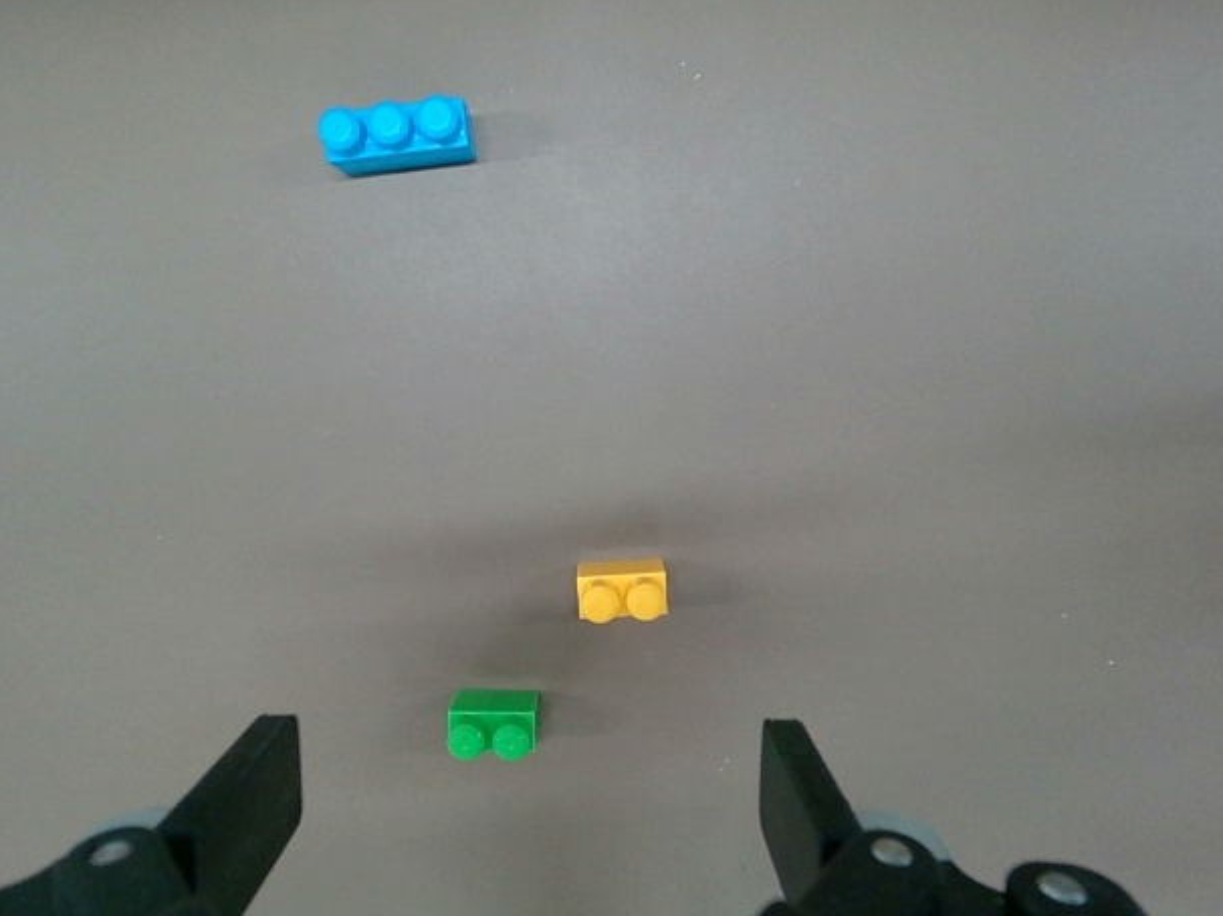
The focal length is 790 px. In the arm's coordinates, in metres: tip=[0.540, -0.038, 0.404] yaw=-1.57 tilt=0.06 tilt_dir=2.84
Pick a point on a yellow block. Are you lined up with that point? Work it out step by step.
Yellow block: pixel (624, 588)
Going straight down, the gripper lands at: (580, 443)
Gap right in the picture ~ 0.031 m
Gap up in the picture ~ -0.100 m
Picture right, in the arm's axes = (cos(yaw), sin(yaw)) = (cos(-1.57), sin(-1.57)) = (0.001, -1.000)
Picture up, in the arm's axes = (-sin(yaw), cos(yaw)) = (1.000, 0.001)
Move = gap right * picture right + gap up * picture up = 0.031 * (0.001, -1.000) + (-0.100) * (1.000, 0.001) = (-0.100, -0.031) m
New position = tip + move = (0.540, -0.038) + (-0.100, -0.031) = (0.440, -0.069) m
Length of the move = sqrt((-0.100)**2 + (-0.031)**2) = 0.105 m
Lined up (within 0.02 m)? 0.105 >= 0.02, so no
